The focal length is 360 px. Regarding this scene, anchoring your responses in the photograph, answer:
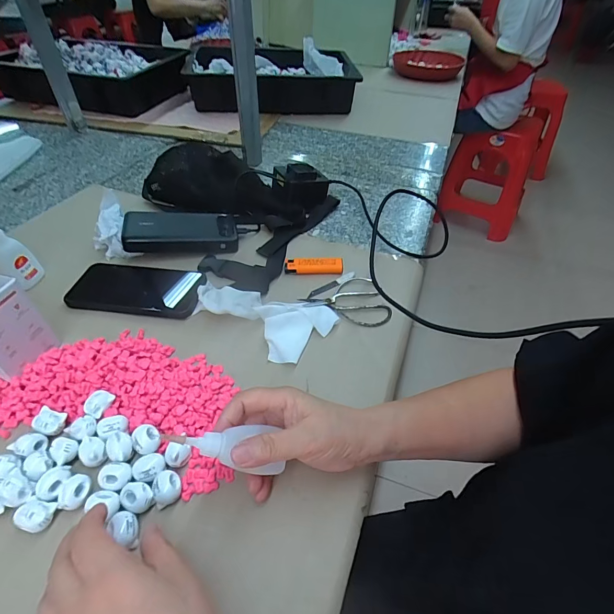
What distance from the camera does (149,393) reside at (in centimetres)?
35.3

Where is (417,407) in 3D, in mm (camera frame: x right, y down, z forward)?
(97, 88, 319)

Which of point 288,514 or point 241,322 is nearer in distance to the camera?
point 288,514

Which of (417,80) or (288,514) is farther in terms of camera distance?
(417,80)

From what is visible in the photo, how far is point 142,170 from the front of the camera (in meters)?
0.74

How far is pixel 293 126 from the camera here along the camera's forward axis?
92.7 cm

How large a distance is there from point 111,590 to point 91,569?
0.064ft

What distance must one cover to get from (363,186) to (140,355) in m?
0.51

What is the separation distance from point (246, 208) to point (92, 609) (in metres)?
0.52

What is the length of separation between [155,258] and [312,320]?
0.25m

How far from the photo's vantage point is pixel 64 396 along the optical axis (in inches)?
13.91

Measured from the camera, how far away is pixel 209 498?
302 millimetres

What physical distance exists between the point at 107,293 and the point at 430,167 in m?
0.67

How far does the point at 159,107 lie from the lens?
97.8cm

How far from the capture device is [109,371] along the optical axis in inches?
14.42

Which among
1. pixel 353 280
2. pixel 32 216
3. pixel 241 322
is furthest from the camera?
pixel 32 216

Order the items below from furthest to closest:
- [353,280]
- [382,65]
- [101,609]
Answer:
[382,65] → [353,280] → [101,609]

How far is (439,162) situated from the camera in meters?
0.79

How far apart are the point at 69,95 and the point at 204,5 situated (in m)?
1.55

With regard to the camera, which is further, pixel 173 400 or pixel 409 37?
pixel 409 37

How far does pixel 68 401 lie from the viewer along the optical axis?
34.8cm

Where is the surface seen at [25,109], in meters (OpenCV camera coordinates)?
(-0.762, -0.536, 0.986)

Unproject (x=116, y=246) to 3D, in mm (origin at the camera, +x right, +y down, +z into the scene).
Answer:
(-273, -87, 522)
